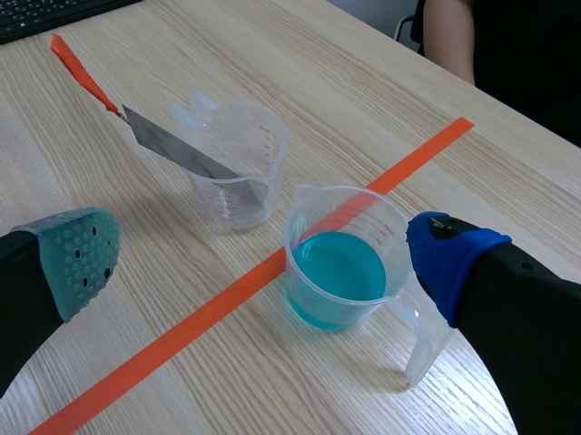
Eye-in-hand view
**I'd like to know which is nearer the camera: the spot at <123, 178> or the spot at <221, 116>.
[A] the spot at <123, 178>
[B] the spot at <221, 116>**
B

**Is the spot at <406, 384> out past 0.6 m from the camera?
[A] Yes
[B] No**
B

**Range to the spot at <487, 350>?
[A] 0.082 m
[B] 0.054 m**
A

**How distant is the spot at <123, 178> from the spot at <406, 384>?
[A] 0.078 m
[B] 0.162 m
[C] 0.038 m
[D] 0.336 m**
D

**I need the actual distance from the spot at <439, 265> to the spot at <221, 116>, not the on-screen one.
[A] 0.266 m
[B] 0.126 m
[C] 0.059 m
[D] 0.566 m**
A

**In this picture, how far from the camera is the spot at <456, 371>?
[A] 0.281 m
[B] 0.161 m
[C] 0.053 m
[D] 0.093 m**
A

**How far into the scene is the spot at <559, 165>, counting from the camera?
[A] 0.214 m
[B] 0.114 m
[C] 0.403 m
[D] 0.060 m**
C

